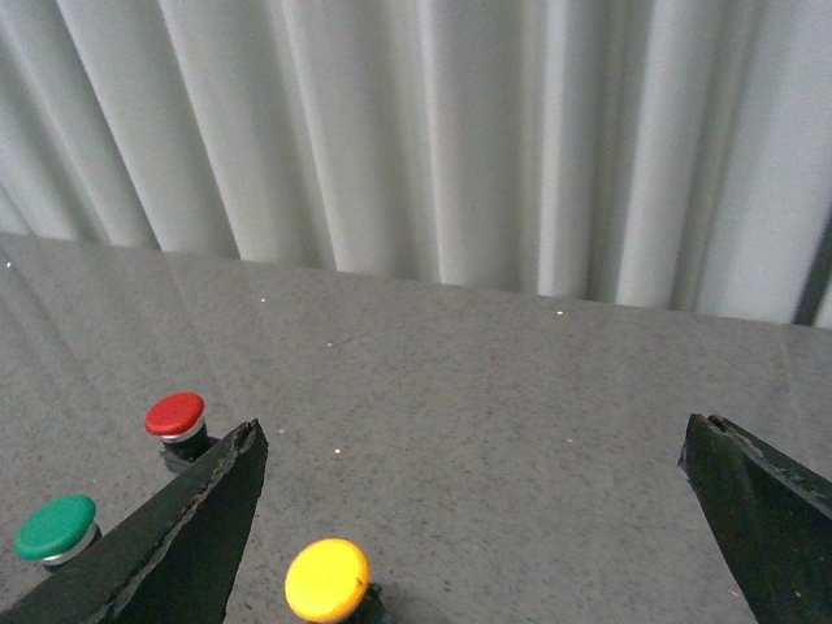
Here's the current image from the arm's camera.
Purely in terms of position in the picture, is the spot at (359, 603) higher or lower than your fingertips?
lower
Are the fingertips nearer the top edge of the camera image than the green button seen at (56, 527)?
yep
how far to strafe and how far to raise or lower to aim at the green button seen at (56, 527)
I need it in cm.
left: 20.3 cm and down: 16.7 cm
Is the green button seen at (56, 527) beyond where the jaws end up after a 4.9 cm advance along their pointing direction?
yep
